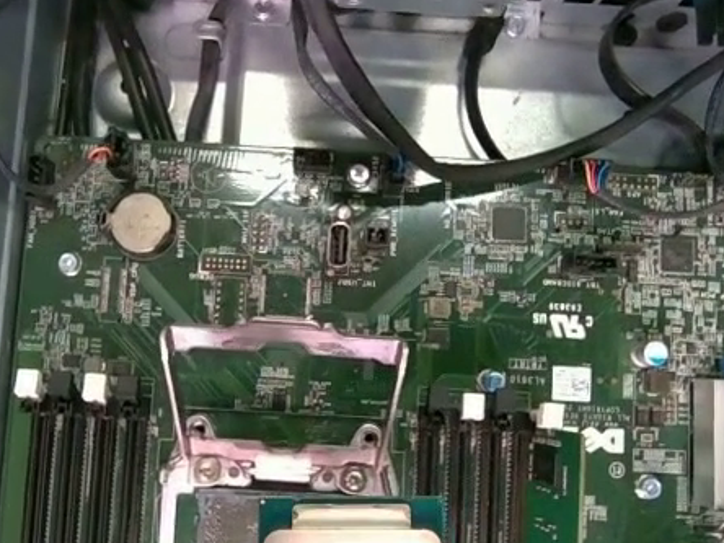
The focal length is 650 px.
0.47 m: is the cpu cover at (282, 343) farther than that from the camera? Answer yes or no. -> No.
what depth is point (384, 203) at -> Approximately 0.22 m.
What's the z-distance of point (108, 530) from the camera? -> I'd estimate 0.19 m.
Distance of point (238, 162) from the lens? -> I'd estimate 0.22 m.
In this image, is the round coin battery at (141, 224) over 0.5 m away from the camera? Answer yes or no. -> No.
Estimate the true distance between point (108, 530) and the round coin battery at (141, 224). -> I'd say 0.10 m.
Compute the depth of point (418, 454) in camera coordinates. -> Depth: 0.21 m.
distance from camera to point (648, 307)? -> Close to 0.22 m.
